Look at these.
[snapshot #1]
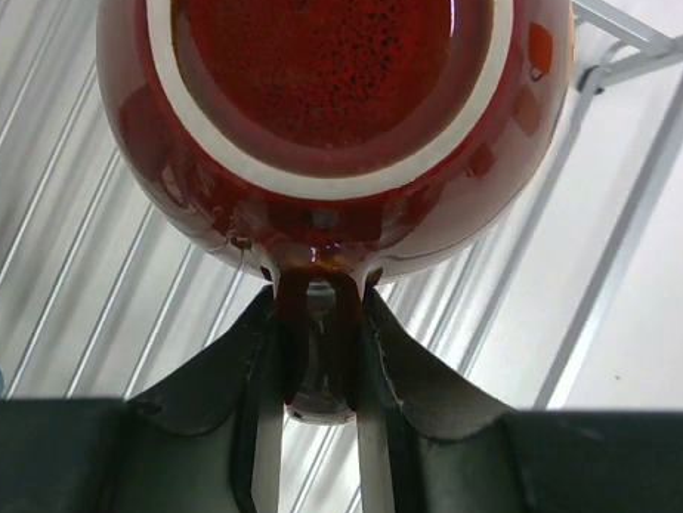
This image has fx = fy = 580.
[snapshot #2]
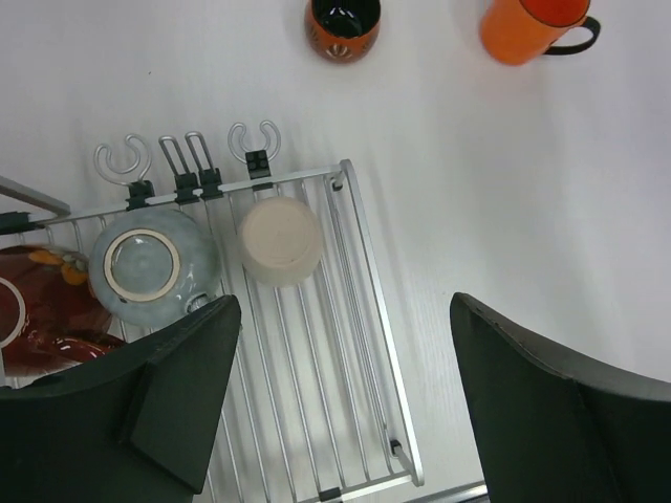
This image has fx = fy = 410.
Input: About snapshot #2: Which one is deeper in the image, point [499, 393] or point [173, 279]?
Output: Of point [173, 279] and point [499, 393], the more remote from the camera is point [173, 279].
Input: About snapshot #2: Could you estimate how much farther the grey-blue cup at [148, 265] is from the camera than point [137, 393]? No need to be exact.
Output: Subtracting the depth of point [137, 393] from that of the grey-blue cup at [148, 265] gives 218 mm.
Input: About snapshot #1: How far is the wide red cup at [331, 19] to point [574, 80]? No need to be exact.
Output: In the real scene, the wide red cup at [331, 19] and point [574, 80] are separated by 269 mm, point to point.
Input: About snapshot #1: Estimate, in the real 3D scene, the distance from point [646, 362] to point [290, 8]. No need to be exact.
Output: The segment joining point [646, 362] and point [290, 8] has a length of 334 mm.
